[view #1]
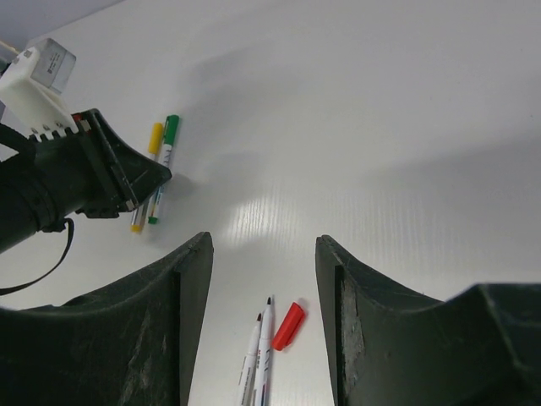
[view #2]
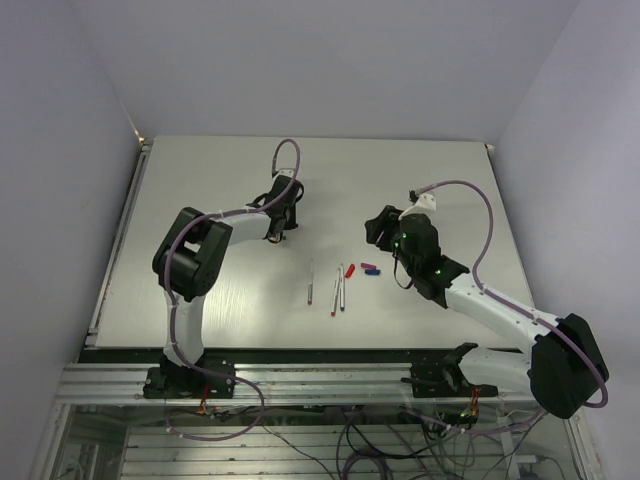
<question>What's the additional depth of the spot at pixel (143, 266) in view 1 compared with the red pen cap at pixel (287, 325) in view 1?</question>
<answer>It's 9.5 centimeters farther away.</answer>
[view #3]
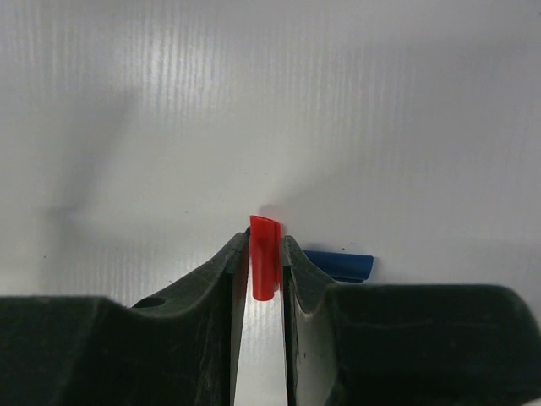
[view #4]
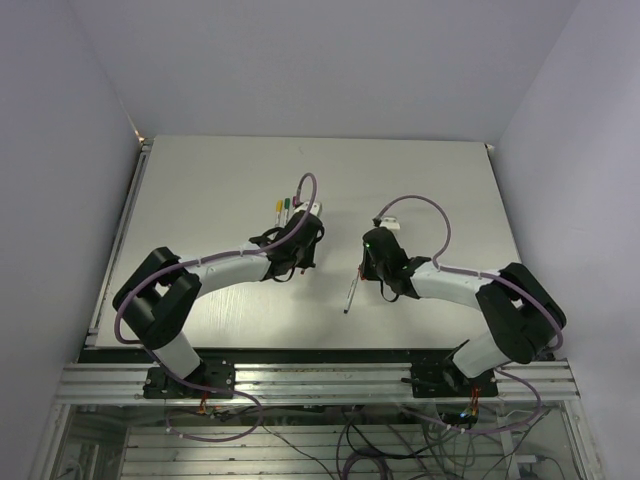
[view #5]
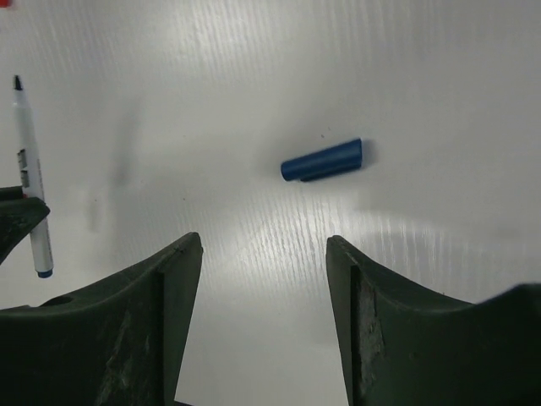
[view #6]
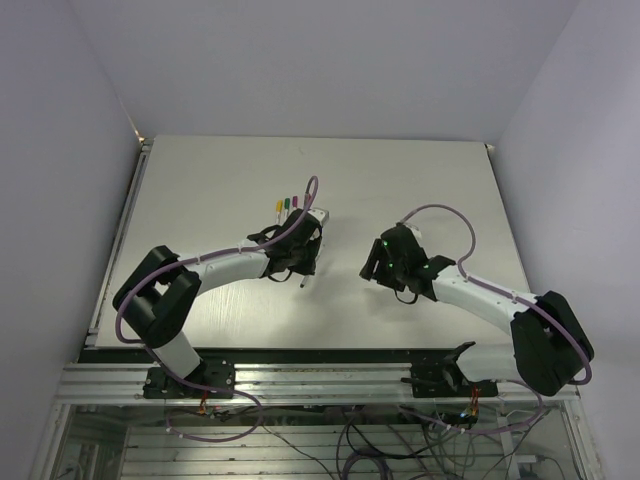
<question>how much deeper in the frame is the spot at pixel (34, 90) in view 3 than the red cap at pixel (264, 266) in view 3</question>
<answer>Roughly 2.5 centimeters.</answer>
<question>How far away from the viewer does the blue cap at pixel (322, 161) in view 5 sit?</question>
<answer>15.9 centimeters or so.</answer>
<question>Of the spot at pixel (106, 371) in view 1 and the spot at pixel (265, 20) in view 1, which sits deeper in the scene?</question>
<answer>I'd go with the spot at pixel (265, 20) in view 1.</answer>
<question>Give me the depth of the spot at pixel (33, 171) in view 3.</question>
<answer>It's 19.3 centimeters away.</answer>
